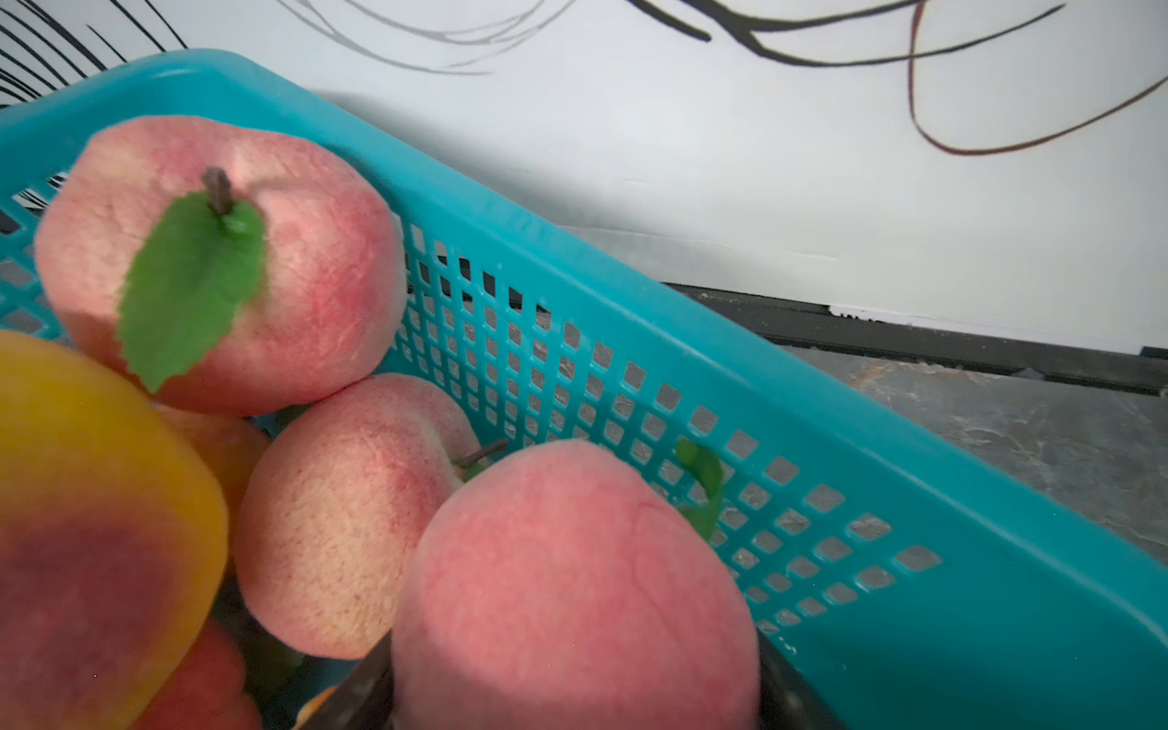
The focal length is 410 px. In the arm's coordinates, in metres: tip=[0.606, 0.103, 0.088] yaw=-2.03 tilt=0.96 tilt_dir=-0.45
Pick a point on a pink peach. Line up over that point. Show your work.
Pink peach: at (569, 569)
Going straight down, the gripper lands at: (574, 595)
Error right in the image ≈ 0.000 m
Error up in the image ≈ 0.003 m
Image right, in the arm's axes = (cos(yaw), sin(yaw)) = (cos(-2.03), sin(-2.03)) = (-0.443, -0.896)
Image up, in the arm's axes = (-sin(yaw), cos(yaw)) = (0.896, -0.443)
Move = error right × image right + error up × image up = 0.000 × (-0.443, -0.896) + 0.003 × (0.896, -0.443) = (0.003, -0.001) m
New position = tip + move = (0.606, 0.103) + (0.003, -0.001) = (0.609, 0.102) m
Distance to move = √(0.003² + (-0.001)²) = 0.003 m
Already lined up (within 0.02 m)? 0.003 < 0.02, so yes
